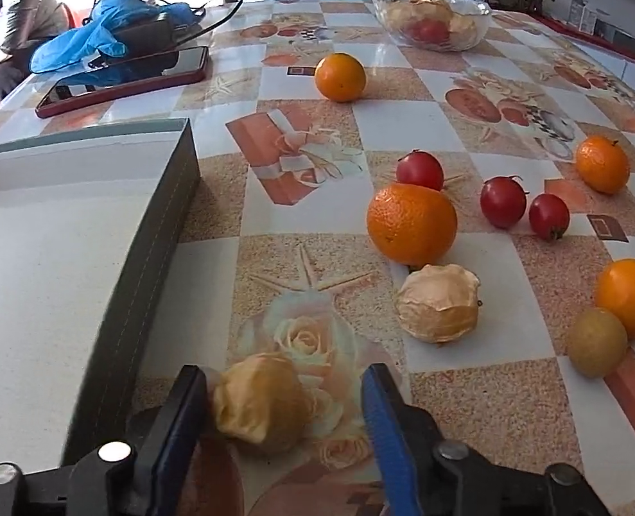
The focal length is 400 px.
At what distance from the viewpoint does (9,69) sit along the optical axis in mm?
793

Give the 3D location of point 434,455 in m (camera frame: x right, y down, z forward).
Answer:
(0.026, 0.042, 0.076)

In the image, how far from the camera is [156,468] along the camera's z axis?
0.07 metres

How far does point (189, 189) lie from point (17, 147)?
122 millimetres

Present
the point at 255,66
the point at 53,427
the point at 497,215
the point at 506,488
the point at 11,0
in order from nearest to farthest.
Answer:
the point at 506,488 → the point at 53,427 → the point at 497,215 → the point at 255,66 → the point at 11,0

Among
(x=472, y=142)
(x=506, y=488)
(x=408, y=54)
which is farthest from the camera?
(x=408, y=54)

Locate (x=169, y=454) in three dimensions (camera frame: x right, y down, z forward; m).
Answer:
(-0.031, 0.042, 0.072)

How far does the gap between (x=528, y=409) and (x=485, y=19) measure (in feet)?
1.17

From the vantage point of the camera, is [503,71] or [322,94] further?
[503,71]

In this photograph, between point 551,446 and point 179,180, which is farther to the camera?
point 179,180

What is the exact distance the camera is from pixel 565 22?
1.62 meters

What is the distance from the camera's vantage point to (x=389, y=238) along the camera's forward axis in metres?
0.14

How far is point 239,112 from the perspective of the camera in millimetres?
244

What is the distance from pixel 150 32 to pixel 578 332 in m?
0.41

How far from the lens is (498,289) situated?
152 mm

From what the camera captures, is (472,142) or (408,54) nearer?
(472,142)

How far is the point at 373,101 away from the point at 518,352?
19.0 centimetres

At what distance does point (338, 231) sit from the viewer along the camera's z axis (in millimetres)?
171

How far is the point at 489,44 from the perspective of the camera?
0.38 meters

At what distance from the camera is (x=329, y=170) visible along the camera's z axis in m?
0.20

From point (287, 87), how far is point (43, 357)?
0.23 m

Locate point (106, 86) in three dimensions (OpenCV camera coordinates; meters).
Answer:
(-0.175, -0.148, 0.278)
